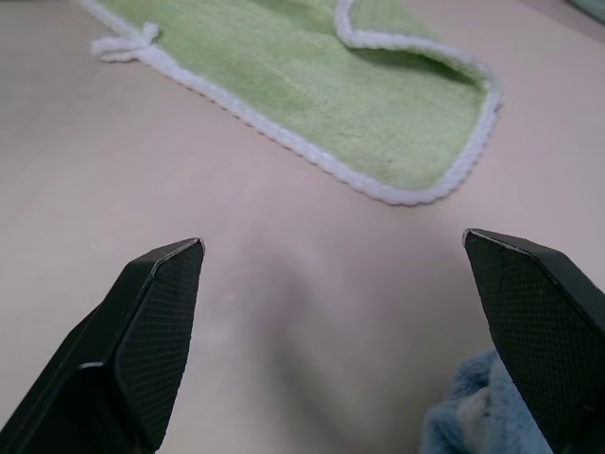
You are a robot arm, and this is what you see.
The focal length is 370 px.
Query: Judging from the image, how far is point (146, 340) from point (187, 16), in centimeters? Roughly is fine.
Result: 27 cm.
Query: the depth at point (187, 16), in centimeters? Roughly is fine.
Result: 27 cm.
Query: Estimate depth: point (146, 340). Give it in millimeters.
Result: 65 mm.
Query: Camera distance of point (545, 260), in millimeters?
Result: 72 mm.
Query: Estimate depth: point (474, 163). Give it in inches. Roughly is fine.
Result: 8 in.
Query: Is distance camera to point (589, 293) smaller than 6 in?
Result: Yes.
